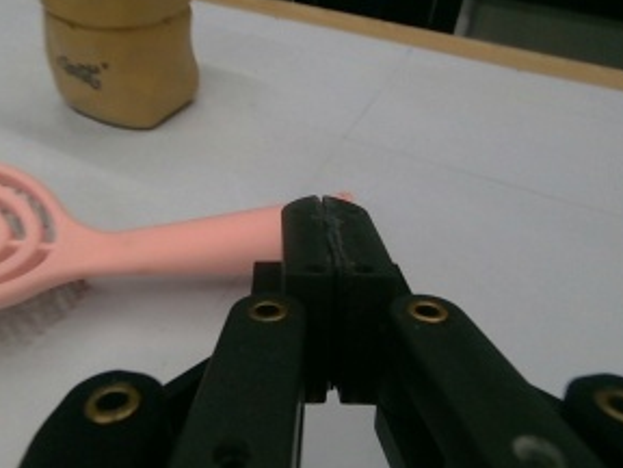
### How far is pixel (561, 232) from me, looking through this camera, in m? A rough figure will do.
0.22

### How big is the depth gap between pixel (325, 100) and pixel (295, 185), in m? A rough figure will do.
0.06

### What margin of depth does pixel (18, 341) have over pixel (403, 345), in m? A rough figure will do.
0.09

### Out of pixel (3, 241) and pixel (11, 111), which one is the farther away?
pixel (11, 111)

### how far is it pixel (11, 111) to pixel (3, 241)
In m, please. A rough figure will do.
0.15

